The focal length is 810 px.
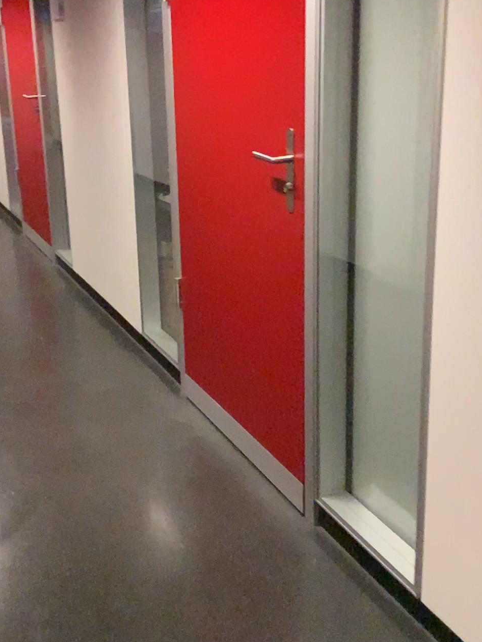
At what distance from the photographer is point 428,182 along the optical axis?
1.77 m

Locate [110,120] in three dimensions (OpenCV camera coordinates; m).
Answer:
(-0.59, -0.90, 3.59)

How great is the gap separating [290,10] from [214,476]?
1.48 meters

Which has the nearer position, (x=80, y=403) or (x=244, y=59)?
(x=244, y=59)

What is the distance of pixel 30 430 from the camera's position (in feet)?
9.81

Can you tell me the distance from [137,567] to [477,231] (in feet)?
4.25

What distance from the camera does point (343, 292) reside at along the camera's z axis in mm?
2198

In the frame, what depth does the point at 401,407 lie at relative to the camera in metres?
2.09

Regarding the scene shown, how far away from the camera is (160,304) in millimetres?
3562

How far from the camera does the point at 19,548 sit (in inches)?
91.2

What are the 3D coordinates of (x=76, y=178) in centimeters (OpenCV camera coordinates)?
(-89, -77, 432)

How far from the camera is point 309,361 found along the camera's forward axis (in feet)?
7.55

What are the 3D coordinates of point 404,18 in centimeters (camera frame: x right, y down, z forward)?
(37, -68, 180)

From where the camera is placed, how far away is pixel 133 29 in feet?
10.5

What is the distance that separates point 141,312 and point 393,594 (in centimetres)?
199

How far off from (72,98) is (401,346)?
2.74m

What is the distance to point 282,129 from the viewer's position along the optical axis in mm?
2187

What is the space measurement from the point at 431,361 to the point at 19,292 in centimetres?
325

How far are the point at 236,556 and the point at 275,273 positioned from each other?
0.79m
